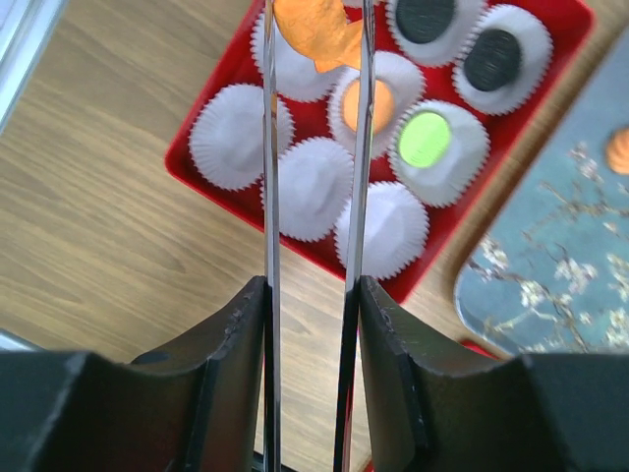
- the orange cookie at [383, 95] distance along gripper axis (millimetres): 196
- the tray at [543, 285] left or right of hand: right
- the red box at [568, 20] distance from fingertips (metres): 0.284
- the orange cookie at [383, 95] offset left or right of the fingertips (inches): right by 2.1
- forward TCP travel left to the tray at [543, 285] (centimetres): 10.9
